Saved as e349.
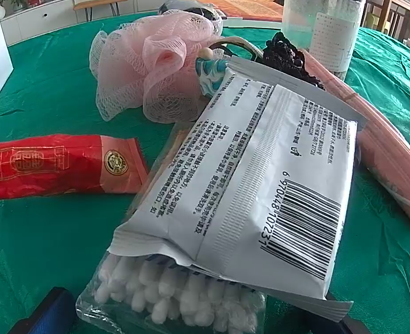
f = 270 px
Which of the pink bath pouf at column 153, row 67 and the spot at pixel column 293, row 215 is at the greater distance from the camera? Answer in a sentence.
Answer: That would be the pink bath pouf at column 153, row 67.
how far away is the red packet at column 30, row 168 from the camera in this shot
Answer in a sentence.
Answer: I'd estimate 4.5 inches.
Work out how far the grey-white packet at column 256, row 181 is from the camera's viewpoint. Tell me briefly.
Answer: Close to 3.7 inches.
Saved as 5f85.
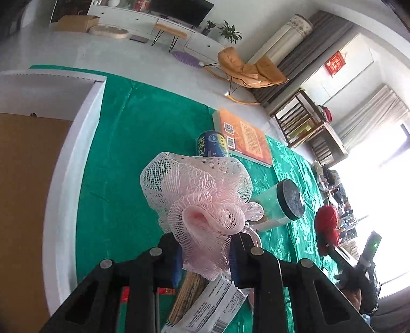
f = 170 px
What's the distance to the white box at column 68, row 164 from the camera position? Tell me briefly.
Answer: 4.8 inches from the camera.
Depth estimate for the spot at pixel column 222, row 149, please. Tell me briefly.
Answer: Maybe 12.5 inches.
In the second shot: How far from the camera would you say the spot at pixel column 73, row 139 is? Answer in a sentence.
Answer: It's about 5.3 inches away.
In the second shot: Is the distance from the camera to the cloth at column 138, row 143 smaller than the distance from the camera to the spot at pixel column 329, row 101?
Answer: yes
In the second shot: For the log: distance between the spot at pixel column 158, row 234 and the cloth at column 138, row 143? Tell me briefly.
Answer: Just about 6.5 inches.
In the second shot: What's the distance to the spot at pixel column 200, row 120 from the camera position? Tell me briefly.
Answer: Looks like 16.7 inches.
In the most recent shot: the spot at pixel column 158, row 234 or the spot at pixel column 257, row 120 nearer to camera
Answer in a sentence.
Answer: The spot at pixel column 158, row 234 sits closer.
